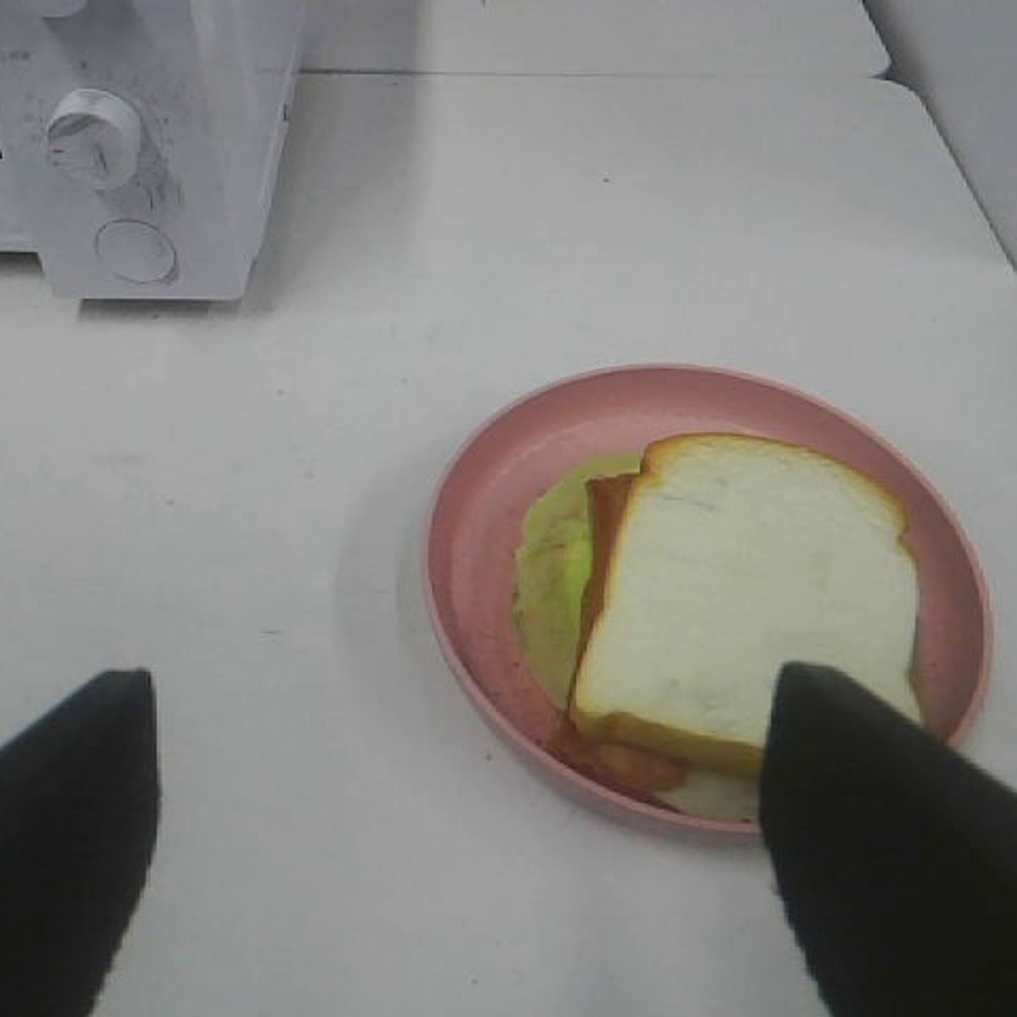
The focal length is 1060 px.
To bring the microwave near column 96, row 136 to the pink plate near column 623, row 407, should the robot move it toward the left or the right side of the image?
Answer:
right
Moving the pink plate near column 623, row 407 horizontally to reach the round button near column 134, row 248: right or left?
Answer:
left
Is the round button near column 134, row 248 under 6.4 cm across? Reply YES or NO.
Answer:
YES
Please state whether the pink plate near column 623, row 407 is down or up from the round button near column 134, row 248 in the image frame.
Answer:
down
